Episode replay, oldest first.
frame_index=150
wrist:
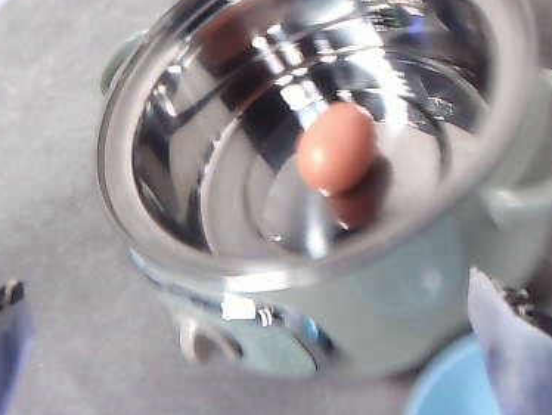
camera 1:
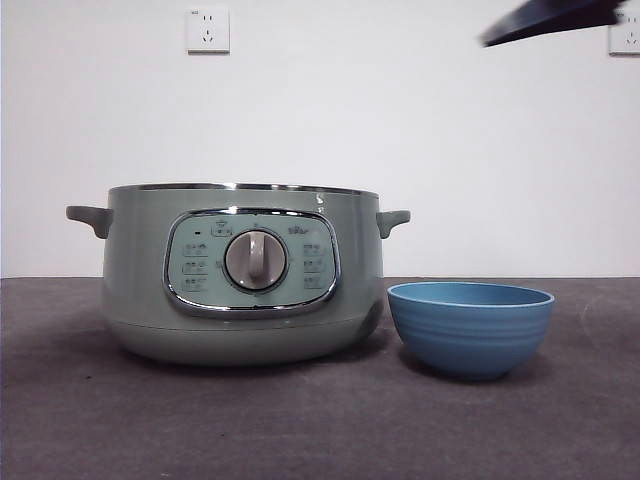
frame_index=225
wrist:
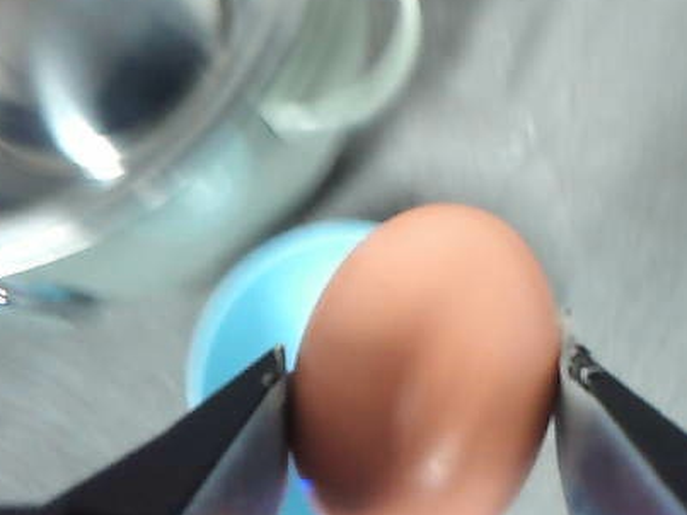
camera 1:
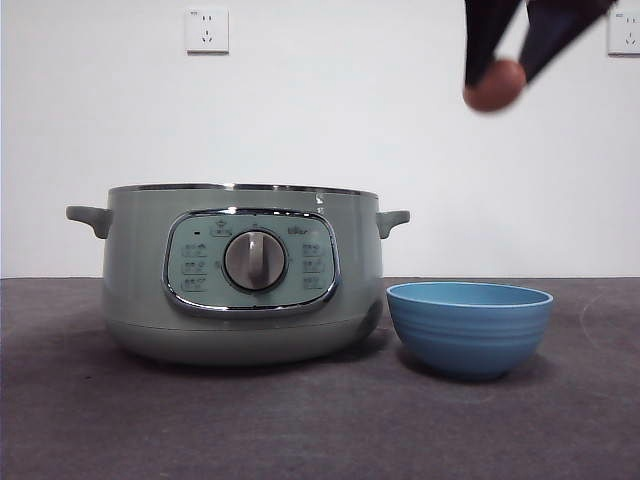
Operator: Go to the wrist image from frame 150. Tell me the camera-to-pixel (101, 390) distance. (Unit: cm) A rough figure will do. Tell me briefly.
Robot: Somewhere near 45 cm.
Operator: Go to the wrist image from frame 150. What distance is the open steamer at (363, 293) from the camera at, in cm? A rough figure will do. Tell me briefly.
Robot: Approximately 29 cm.
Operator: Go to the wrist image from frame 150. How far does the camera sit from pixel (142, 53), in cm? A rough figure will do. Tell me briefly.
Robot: Close to 40 cm.
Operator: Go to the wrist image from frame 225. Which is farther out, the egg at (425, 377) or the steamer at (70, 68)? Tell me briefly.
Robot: That's the steamer.
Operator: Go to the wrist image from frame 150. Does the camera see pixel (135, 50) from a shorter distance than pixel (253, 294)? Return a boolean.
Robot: False
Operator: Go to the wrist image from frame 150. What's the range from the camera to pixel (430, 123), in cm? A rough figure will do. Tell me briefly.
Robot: 42 cm or so.
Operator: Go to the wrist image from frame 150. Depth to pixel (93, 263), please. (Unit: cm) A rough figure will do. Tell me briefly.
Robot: Maybe 52 cm.
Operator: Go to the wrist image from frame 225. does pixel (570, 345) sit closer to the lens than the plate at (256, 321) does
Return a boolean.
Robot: True
